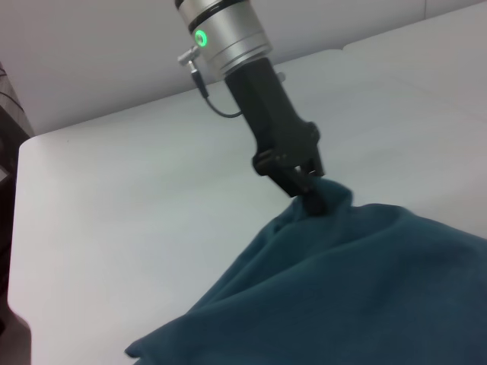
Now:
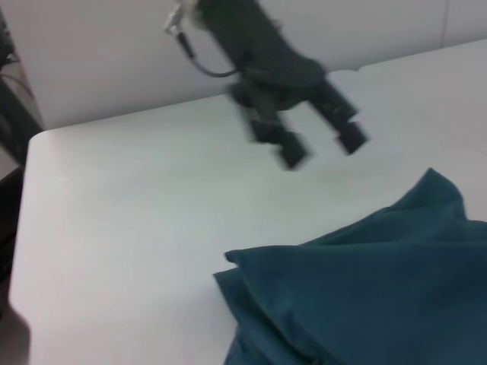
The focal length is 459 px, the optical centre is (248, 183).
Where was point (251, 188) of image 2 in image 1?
[244, 174]
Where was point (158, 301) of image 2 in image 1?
[158, 292]
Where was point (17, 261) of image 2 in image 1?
[13, 267]
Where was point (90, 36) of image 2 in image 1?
[69, 38]
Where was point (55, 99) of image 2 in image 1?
[40, 105]
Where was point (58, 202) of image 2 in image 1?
[50, 206]
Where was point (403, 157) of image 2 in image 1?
[395, 129]
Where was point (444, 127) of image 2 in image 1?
[434, 97]
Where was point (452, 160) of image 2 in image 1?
[444, 128]
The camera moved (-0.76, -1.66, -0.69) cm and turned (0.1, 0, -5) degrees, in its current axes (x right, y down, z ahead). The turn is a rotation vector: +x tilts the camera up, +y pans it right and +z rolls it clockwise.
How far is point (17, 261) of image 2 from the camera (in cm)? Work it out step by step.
In image 1: (13, 267)
Lens distortion: small
Without the rotation = (13, 267) rotated by (-0.1, 0, 5) degrees = (6, 247)
Disparity in y = 247 - 261 = -14 px
Pixels from centre = 247 - 183 = 64 px
Depth = (focal length * move down - pixels from centre * move ahead) / disparity = (459 * (-1.66) - 64 * (-0.69)) / (-14) = (-761.94 - (-44.16)) / (-14) = -717.78 / (-14) = 51.3 cm
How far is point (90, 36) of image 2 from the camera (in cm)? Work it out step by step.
In image 1: (69, 38)
Lens distortion: small
Without the rotation = (69, 38) rotated by (-0.1, 0, 5) degrees = (82, 24)
Disparity in y = 24 - 36 = -12 px
Pixels from centre = 24 - 183 = -159 px
Depth = (focal length * move down - pixels from centre * move ahead) / disparity = (459 * (-1.66) - (-159) * (-0.69)) / (-12) = (-761.94 - 109.71) / (-12) = -871.65 / (-12) = 72.6 cm
